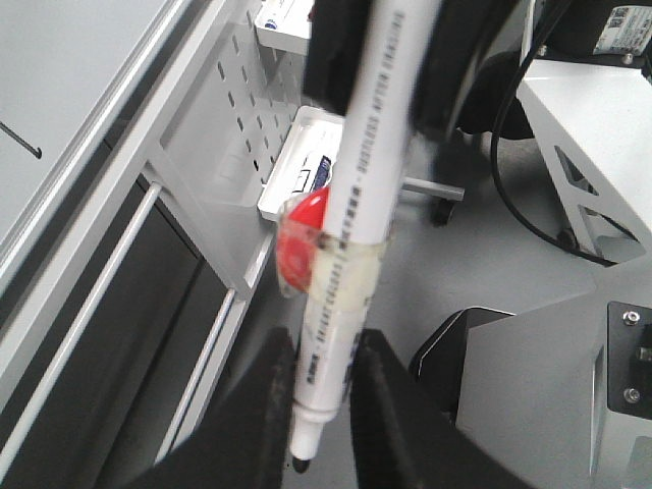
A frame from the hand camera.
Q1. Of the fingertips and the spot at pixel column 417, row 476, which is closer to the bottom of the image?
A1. the spot at pixel column 417, row 476

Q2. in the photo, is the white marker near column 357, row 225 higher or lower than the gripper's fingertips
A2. higher

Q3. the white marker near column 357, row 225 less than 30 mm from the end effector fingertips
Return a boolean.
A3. false

